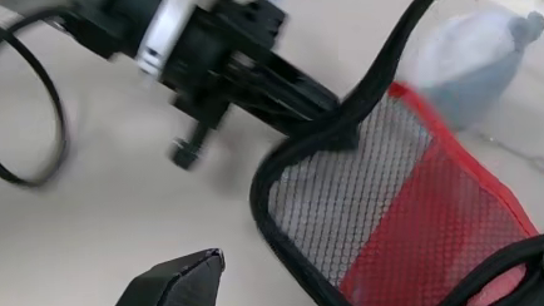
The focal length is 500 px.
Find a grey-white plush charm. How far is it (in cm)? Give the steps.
Pixel: (479, 57)
Opposite edges: (441, 25), (510, 83)
Apparent size = sqrt((510 - 441)**2 + (83 - 25)**2) = 90 px
Physical size ~ 5.7 cm
Distance = focal length * physical size / apparent size = 500 * 5.7 / 90 = 31.7 cm
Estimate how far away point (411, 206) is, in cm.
26.1
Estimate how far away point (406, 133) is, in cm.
27.8
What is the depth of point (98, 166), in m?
0.278
